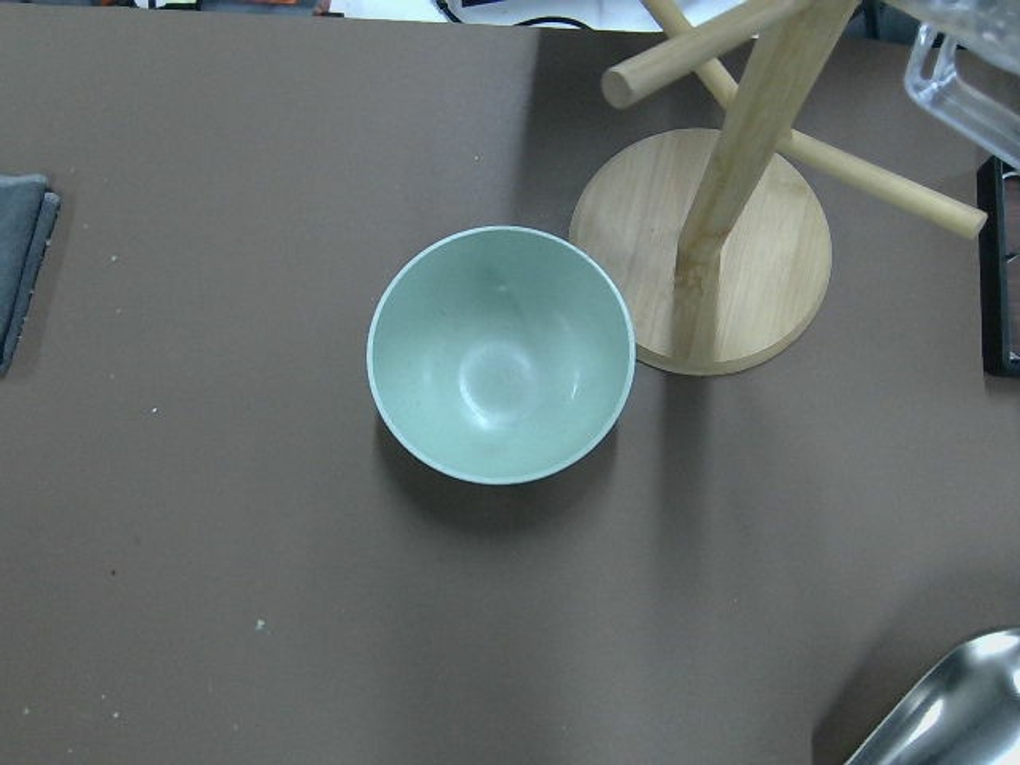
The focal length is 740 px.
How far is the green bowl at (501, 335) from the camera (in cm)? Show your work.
True size ~ 13.4 cm
Edge pixels: (407, 449), (593, 263)
Apparent size = sqrt((593 - 407)**2 + (449 - 263)**2) = 263 px
Distance from the camera = focal length * true size / apparent size = 740 * 13.4 / 263 = 37.7 cm
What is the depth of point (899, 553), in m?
0.391
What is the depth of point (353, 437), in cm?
42.2
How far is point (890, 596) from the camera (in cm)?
38.7
